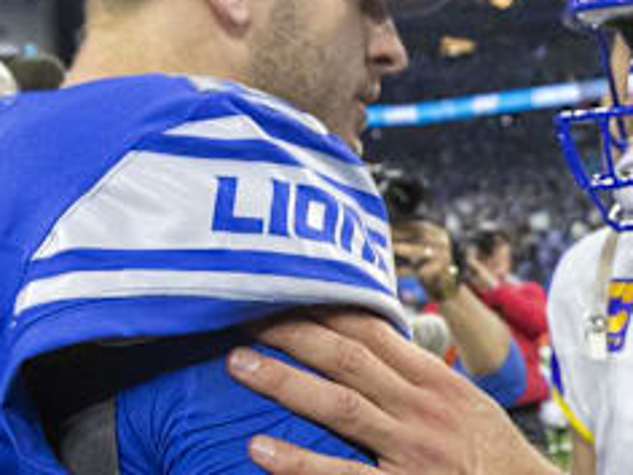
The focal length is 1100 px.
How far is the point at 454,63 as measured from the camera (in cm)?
3621

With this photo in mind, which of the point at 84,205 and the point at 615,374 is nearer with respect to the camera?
the point at 84,205

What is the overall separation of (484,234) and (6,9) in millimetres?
23790

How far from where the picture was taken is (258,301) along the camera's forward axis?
0.94 metres

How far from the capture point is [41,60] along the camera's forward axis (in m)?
3.43

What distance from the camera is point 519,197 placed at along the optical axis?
114ft

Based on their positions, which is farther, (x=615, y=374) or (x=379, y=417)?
(x=615, y=374)

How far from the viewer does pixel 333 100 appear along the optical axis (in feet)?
4.84

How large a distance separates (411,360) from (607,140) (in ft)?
2.21

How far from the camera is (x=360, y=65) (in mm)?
1523

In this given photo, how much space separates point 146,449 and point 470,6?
34372mm

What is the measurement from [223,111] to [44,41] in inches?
1148

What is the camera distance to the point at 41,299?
950 millimetres

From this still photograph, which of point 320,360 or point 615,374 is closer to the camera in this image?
point 320,360

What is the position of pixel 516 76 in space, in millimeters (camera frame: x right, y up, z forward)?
(6409, 5151, 34878)

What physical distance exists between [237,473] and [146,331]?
0.48 feet

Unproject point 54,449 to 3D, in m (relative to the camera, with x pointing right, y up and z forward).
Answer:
(-0.23, -0.19, 1.04)

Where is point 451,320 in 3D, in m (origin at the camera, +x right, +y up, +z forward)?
(0.45, -0.28, 3.63)

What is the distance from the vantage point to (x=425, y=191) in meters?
3.65

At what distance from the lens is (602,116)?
4.86ft

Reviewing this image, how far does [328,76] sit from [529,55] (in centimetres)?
3467
